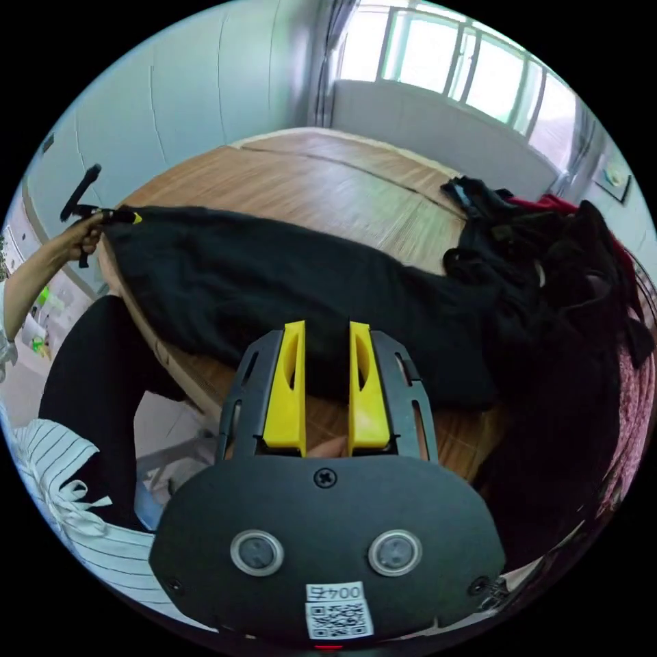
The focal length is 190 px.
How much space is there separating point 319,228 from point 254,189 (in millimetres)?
276

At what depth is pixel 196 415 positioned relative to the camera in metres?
0.667

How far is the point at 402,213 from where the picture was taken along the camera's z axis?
42.0 centimetres

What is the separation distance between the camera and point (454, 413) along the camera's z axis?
214 mm

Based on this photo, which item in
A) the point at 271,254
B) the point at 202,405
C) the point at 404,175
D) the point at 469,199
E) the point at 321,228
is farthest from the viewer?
the point at 404,175

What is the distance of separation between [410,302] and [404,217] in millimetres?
318

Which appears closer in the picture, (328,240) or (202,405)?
(202,405)

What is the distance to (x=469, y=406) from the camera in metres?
0.199

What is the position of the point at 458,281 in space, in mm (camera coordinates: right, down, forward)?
(251, -100, 311)

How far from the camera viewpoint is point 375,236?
0.355 metres

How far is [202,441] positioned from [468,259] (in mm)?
1048

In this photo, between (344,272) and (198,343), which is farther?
(344,272)

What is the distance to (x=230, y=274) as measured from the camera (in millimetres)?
237

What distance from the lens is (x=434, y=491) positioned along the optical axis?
3.8cm

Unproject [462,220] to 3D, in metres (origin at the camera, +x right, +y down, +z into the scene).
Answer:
(0.443, -0.373, 0.470)

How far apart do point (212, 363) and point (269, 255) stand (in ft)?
0.555

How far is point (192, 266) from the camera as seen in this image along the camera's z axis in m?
0.241

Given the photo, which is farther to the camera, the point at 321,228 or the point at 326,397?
the point at 321,228

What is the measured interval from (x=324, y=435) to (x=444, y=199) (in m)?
0.816

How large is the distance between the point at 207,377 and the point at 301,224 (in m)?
0.325

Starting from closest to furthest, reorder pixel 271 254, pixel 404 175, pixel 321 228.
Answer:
pixel 271 254 → pixel 321 228 → pixel 404 175

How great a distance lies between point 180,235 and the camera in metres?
0.260

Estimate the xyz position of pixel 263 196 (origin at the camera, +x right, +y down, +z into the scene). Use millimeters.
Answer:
(-169, -351, 395)
